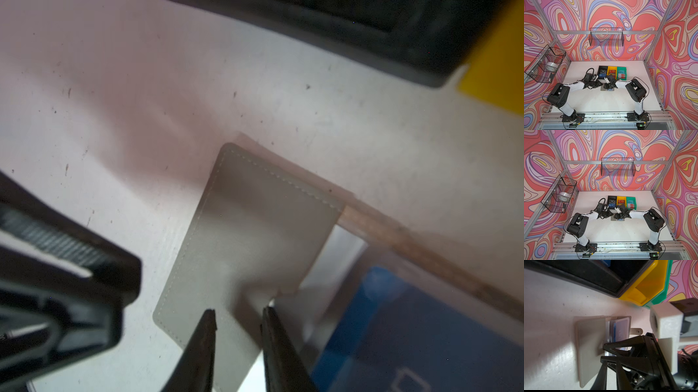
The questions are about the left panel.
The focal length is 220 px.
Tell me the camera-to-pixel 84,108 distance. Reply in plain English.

Somewhere near 165 millimeters.

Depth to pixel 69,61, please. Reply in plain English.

Looks like 175 millimeters.

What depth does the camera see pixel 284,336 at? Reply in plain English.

Pixel 284,336 sits about 77 millimeters away.

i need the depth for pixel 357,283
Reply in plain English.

I'd estimate 86 millimeters.

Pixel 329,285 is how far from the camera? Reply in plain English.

That's 89 millimeters.

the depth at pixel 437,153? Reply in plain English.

Roughly 77 millimeters.

